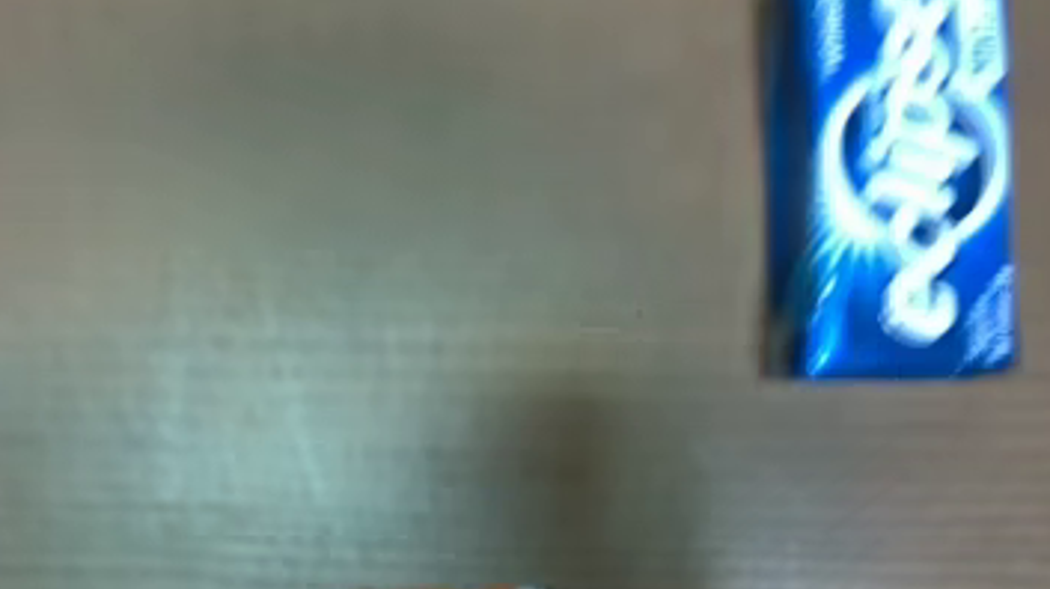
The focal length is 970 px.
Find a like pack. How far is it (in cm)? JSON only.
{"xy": [887, 37], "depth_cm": 16.5}
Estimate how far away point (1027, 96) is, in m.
0.186
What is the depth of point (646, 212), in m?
0.183
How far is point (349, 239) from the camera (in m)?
0.182
